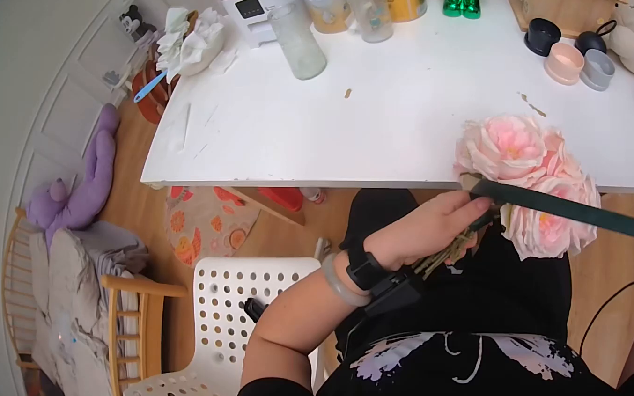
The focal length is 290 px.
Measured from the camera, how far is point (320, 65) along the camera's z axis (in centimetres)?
52.6

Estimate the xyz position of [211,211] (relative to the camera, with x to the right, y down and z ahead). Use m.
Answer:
(-0.592, 0.073, 1.520)

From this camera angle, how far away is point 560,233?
0.193 meters

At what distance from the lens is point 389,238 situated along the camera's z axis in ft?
0.946

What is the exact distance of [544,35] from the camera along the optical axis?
372mm

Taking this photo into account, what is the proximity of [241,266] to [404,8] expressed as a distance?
0.802m

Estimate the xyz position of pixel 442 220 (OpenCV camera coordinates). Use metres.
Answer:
(0.127, 0.023, 0.271)

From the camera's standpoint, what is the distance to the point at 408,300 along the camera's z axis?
0.294m

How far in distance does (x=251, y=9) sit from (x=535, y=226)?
2.138 feet

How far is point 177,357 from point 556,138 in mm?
1846

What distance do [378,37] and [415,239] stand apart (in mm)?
437

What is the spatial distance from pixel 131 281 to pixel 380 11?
144.3 centimetres

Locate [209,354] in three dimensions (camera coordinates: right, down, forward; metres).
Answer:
(-0.364, 0.481, 0.771)

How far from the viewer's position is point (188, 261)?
4.733 ft

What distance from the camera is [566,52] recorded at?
1.126ft

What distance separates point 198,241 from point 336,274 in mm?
1366

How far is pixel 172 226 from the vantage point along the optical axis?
1604 millimetres

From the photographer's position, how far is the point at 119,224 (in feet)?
6.065
